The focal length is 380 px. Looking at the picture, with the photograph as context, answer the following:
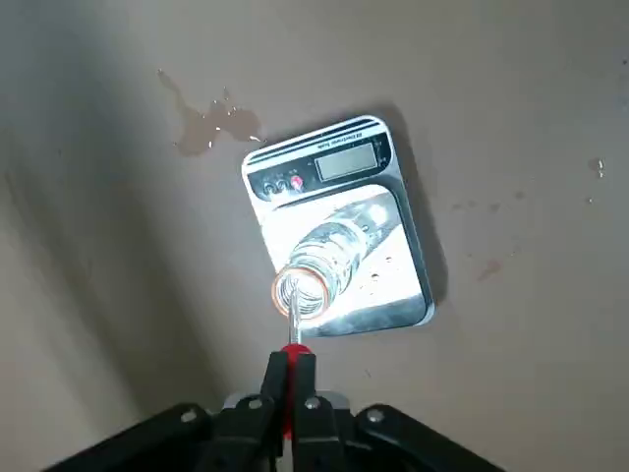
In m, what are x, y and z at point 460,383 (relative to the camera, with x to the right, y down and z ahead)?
(0.153, 0.154, 0.401)

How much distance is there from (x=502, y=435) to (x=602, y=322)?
0.536ft

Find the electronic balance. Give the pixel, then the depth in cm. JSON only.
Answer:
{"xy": [339, 225], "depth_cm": 33.8}

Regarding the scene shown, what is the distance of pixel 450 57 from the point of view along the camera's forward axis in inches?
12.02

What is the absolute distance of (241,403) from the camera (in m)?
0.108

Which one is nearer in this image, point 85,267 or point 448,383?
point 448,383

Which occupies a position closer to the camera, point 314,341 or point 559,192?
point 559,192

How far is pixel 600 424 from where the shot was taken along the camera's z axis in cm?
37.2

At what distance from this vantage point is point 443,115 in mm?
321

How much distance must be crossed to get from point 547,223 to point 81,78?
1.614 ft

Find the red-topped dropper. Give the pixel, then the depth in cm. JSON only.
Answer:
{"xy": [291, 334], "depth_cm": 18.5}

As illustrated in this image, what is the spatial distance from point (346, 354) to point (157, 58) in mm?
371

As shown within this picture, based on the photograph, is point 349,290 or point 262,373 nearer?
point 349,290

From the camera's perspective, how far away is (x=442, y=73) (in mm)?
311

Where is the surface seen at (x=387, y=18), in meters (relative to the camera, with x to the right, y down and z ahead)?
(0.059, -0.180, 0.309)

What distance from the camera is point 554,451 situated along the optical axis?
0.396 meters

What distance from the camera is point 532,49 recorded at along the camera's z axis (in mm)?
288

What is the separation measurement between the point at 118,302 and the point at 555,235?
0.516 meters

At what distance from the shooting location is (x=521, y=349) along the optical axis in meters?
0.370
